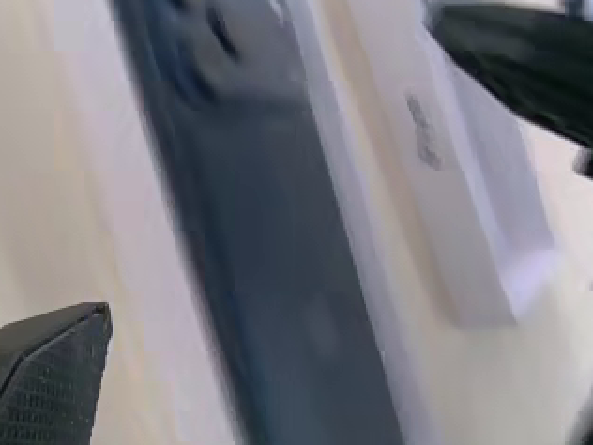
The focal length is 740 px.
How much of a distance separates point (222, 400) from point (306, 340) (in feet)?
0.125

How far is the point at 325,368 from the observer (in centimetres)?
19.8

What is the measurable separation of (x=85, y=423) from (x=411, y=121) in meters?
0.239

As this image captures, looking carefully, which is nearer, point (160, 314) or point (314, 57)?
point (160, 314)

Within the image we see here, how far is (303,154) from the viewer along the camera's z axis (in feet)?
0.713

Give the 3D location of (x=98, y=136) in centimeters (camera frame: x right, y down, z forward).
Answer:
(-4.5, -1.9, 16.9)

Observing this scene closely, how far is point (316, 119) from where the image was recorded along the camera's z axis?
22.9cm

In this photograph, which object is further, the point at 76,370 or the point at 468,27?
the point at 468,27

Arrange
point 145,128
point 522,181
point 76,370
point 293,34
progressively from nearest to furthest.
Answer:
point 76,370
point 145,128
point 293,34
point 522,181

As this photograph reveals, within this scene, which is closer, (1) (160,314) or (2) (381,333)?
(1) (160,314)

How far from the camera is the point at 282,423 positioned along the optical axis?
17.3cm

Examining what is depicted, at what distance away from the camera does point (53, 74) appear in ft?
0.581

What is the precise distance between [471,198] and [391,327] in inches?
3.62

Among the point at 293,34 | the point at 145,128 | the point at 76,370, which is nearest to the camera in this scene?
the point at 76,370

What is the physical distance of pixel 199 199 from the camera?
0.547 ft

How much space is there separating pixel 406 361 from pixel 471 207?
0.304ft

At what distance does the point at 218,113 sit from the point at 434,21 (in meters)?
0.094

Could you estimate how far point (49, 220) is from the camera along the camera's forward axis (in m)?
0.167

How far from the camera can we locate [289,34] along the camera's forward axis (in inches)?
8.92

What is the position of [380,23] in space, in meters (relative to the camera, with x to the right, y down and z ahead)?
(0.034, -0.081, 0.308)

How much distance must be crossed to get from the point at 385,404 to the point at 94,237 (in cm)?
10.4

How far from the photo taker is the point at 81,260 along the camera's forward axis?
0.171 metres

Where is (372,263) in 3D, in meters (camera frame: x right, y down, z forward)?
(0.025, 0.014, 0.240)
